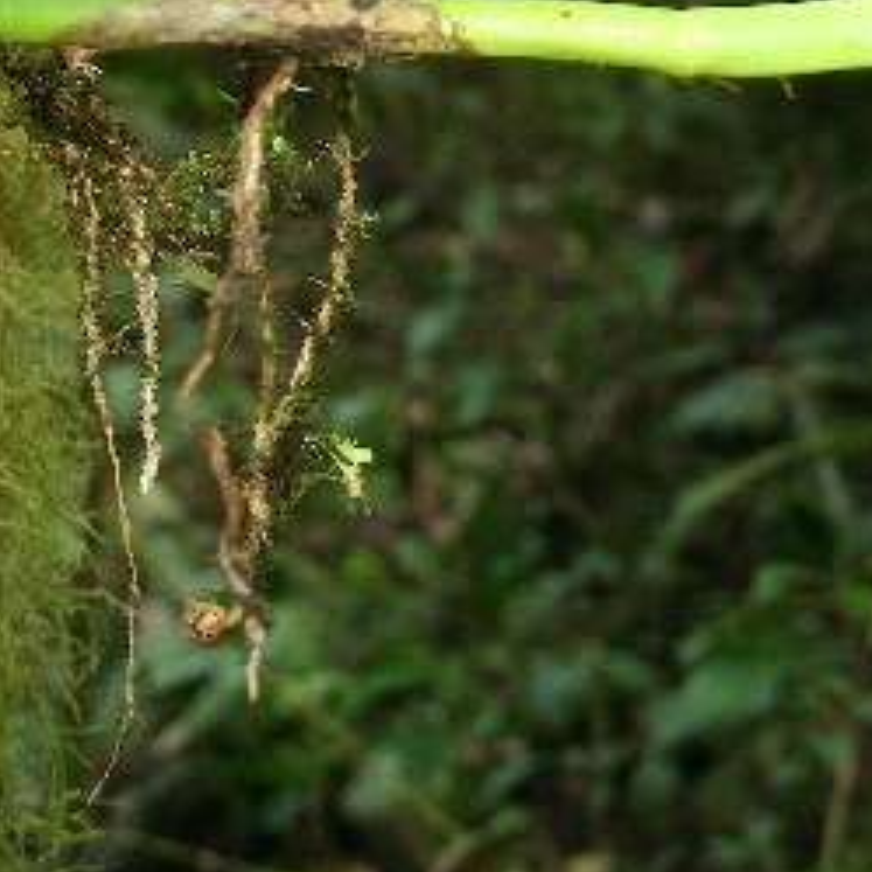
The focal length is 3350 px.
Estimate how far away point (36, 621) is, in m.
0.55
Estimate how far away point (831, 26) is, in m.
0.38
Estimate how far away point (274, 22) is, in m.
0.38
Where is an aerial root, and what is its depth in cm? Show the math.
Position in the image: (106, 418)
Edge pixels: (71, 145), (106, 782)
Span in pixels = √((106 − 71)² + (782 − 145)²) = 638 px
True span ≈ 8.4 cm
Distance = focal length × true span / span in pixels = 3350 × 8.4 / 638 = 44.1 cm
